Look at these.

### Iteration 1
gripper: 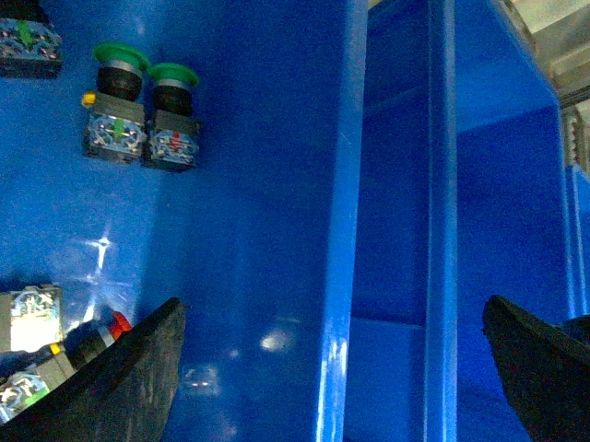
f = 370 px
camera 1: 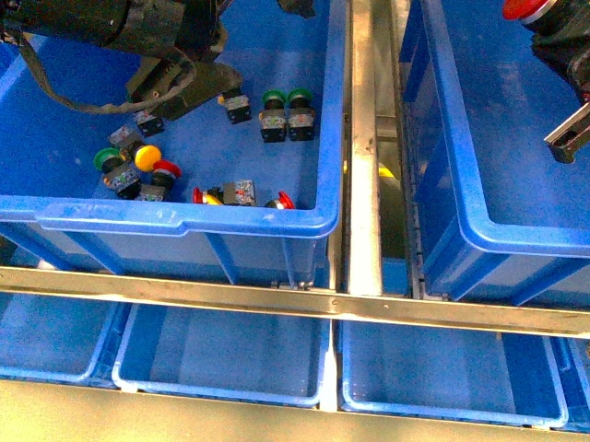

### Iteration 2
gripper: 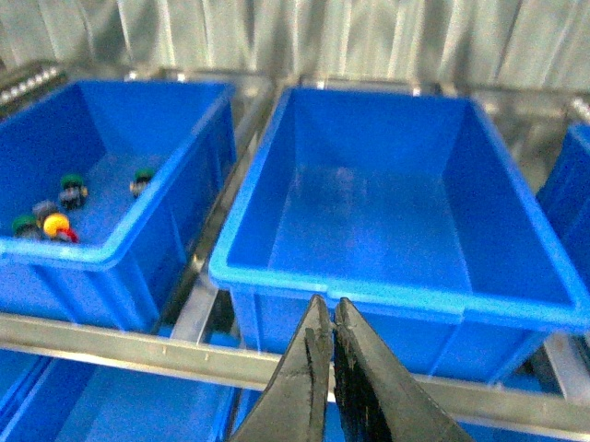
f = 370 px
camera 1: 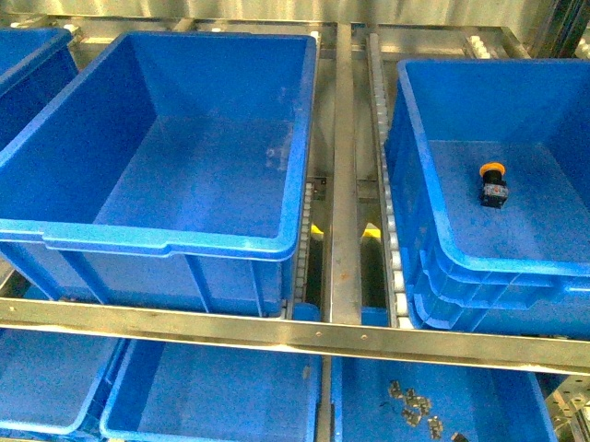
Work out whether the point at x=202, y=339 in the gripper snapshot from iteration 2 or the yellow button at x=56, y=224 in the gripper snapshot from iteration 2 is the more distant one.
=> yellow button at x=56, y=224 in the gripper snapshot from iteration 2
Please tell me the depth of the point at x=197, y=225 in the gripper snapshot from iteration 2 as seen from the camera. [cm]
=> 61.9
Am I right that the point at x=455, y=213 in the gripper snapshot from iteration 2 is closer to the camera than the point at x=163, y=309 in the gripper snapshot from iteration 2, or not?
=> no
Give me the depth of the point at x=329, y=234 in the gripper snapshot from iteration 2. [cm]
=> 66.8
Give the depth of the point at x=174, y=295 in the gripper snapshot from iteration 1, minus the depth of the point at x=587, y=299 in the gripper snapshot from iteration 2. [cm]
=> -6.8
